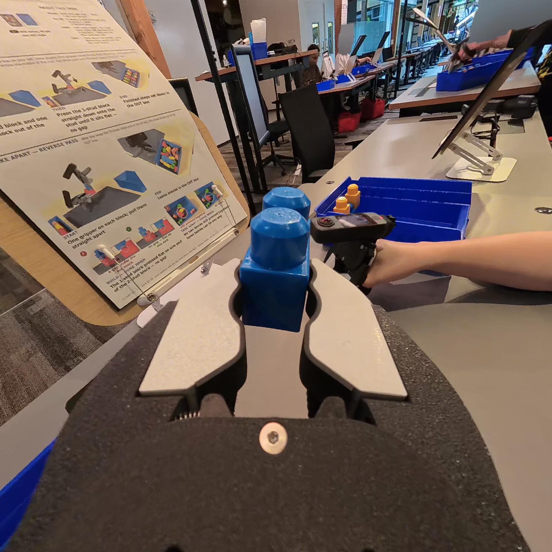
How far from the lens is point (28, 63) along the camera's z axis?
0.930 ft

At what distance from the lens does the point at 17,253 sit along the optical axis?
26.0 centimetres

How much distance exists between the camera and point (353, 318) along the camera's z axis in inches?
3.44

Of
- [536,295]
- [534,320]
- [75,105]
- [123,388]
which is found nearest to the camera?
[123,388]

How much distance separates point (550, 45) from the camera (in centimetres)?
143.9

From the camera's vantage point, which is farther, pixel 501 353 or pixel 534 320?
pixel 534 320

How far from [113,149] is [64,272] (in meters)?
0.180

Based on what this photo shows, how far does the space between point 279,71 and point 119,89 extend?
250.8 cm

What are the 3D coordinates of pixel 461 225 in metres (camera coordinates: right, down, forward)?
(0.365, -0.098, 0.454)

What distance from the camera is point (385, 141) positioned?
4.177 feet

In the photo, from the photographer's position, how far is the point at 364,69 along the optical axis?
4215mm

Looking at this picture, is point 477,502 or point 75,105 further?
point 75,105

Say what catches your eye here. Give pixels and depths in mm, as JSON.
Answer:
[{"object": "raised blue two-stud block", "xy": [274, 268], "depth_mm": 104}]

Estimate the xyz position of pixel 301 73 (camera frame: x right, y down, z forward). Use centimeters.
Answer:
(31.7, -255.7, 292.0)

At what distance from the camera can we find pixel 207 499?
0.135ft

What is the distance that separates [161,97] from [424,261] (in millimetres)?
496

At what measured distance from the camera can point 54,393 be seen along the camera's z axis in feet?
1.337

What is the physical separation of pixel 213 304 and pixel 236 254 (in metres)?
0.557
